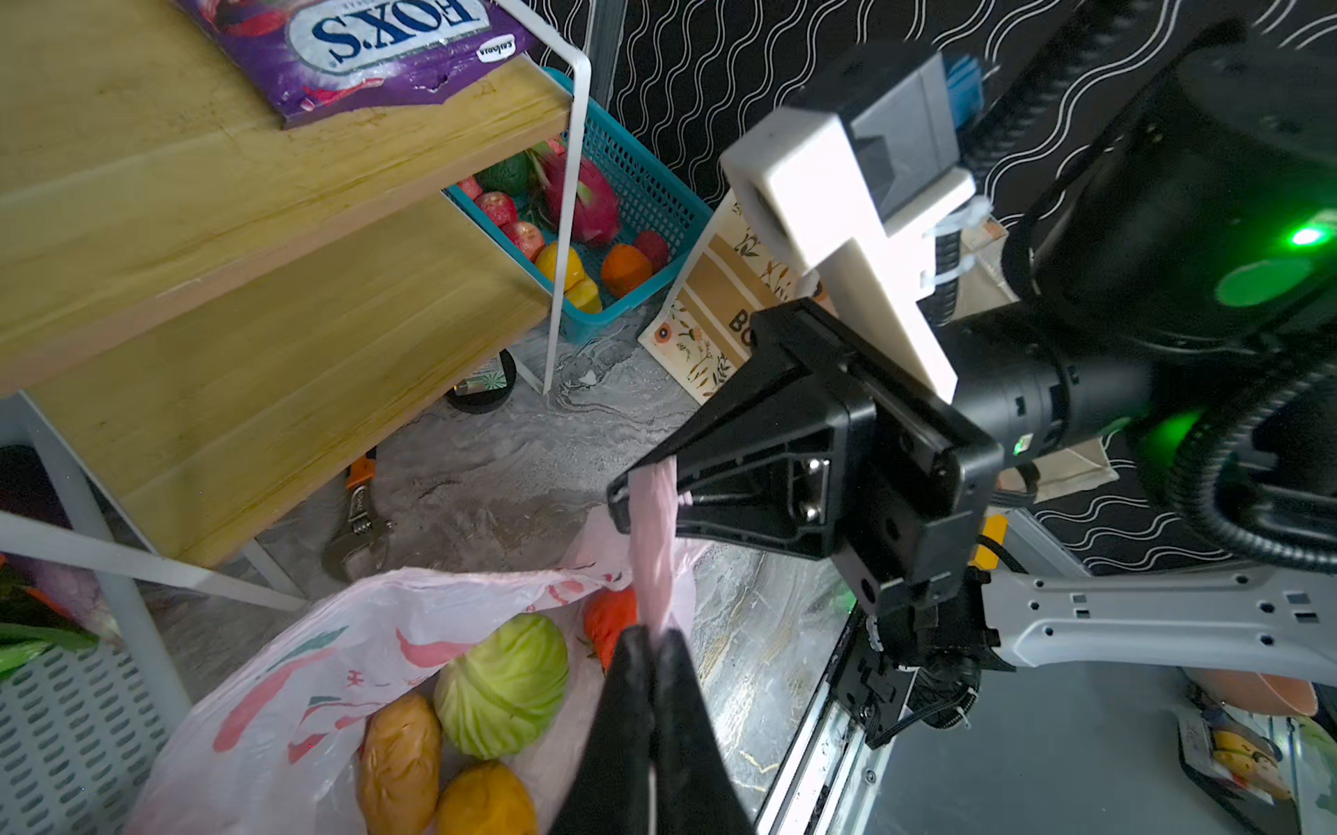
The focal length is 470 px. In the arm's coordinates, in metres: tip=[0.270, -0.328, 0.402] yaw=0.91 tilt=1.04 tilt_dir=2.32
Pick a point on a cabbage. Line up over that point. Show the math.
Cabbage: pixel (503, 685)
Going straight down, the gripper lands at: (541, 688)
Offset right in the image ≈ -0.028 m
Offset up in the image ≈ 0.002 m
Image right, in the arm's axes = (cos(yaw), sin(yaw)) = (cos(0.91), sin(0.91)) = (0.614, 0.790)
Image up, in the arm's axes = (-sin(yaw), cos(yaw)) = (-0.790, 0.614)
Move = offset right × image right + offset up × image up = -0.028 × (0.614, 0.790) + 0.002 × (-0.790, 0.614) = (-0.019, -0.021) m
Target = tip + move = (0.270, -0.328) + (-0.019, -0.021) = (0.251, -0.349) m
Distance to move = √((-0.019)² + (-0.021)²) = 0.028 m
Lined up already (within 0.02 m)? 0.028 ≥ 0.02, so no
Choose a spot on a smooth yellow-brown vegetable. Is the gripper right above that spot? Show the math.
Smooth yellow-brown vegetable: pixel (401, 749)
Going straight down, the gripper lands at: (541, 688)
Offset right in the image ≈ -0.093 m
Offset up in the image ≈ -0.034 m
Image right, in the arm's axes = (cos(yaw), sin(yaw)) = (cos(0.91), sin(0.91)) = (0.614, 0.790)
Image up, in the arm's axes = (-sin(yaw), cos(yaw)) = (-0.790, 0.614)
Move = offset right × image right + offset up × image up = -0.093 × (0.614, 0.790) + (-0.034) × (-0.790, 0.614) = (-0.030, -0.094) m
Target = tip + move = (0.270, -0.328) + (-0.030, -0.094) = (0.240, -0.422) m
Distance to move = √((-0.030)² + (-0.094)²) = 0.099 m
Lined up (within 0.02 m)? 0.099 ≥ 0.02, so no
